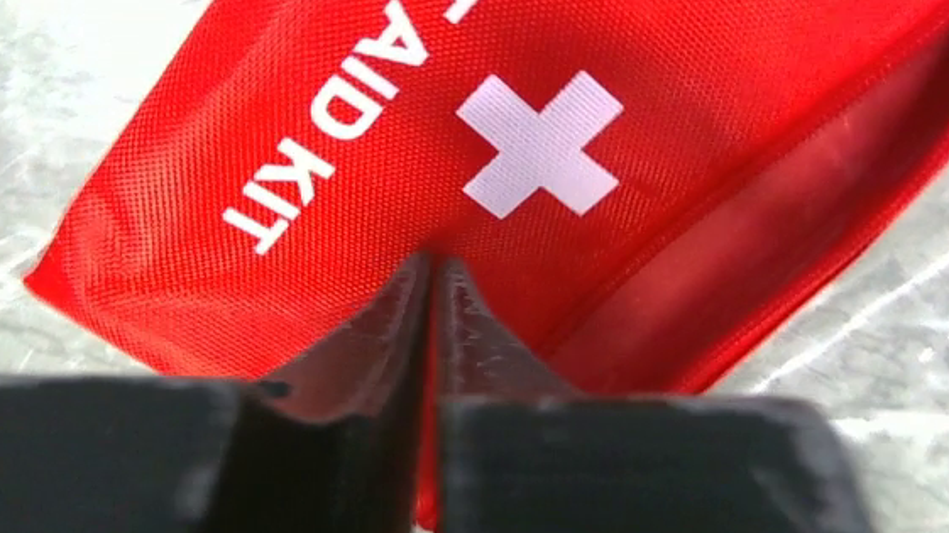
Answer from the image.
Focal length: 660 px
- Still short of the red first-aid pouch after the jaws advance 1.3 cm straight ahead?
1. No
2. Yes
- 2. Yes
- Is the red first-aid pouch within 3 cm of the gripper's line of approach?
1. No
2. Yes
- 1. No
